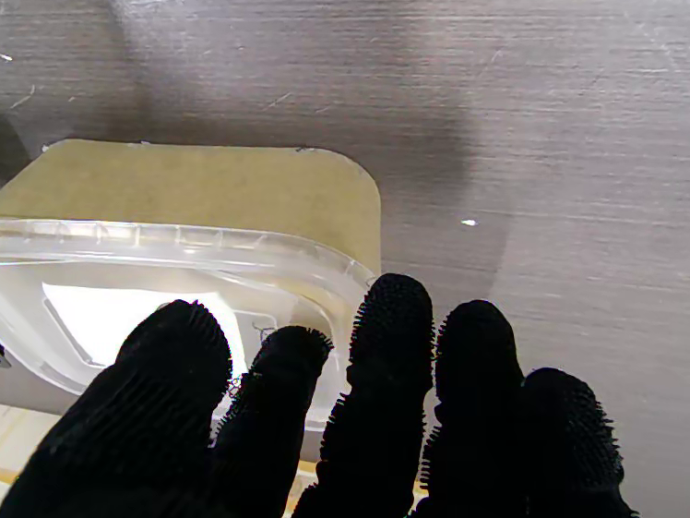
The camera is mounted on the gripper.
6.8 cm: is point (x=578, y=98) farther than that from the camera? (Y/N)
Y
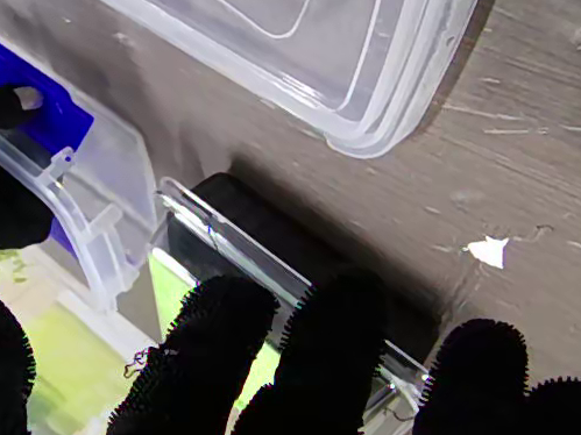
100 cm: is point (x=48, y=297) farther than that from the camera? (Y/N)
N
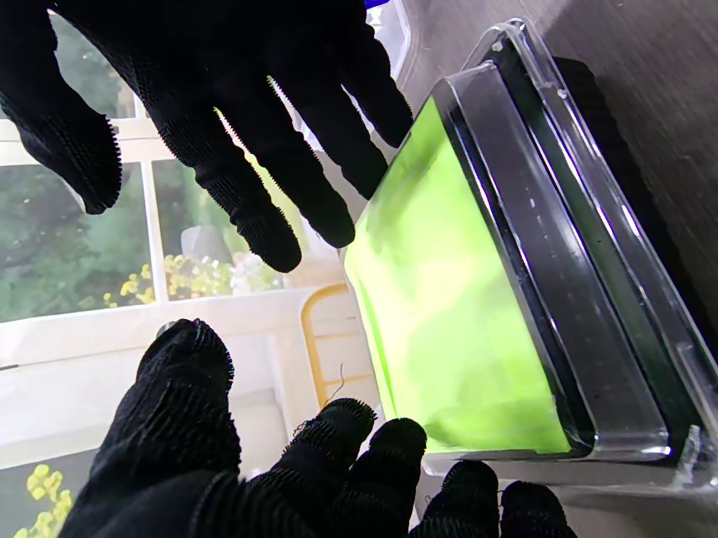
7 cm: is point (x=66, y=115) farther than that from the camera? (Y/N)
Y
